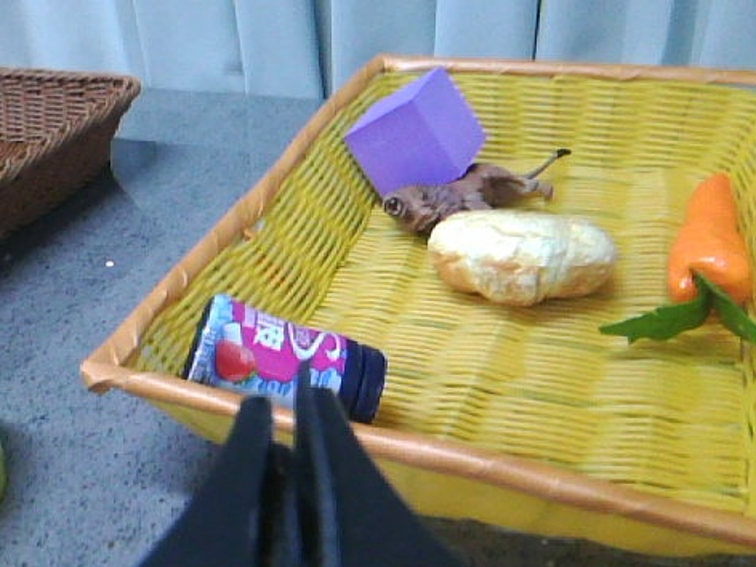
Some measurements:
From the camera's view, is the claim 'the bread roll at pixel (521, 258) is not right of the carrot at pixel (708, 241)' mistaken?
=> No
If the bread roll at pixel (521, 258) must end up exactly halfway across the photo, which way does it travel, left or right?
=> Left
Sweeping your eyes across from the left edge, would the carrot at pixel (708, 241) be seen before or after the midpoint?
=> After
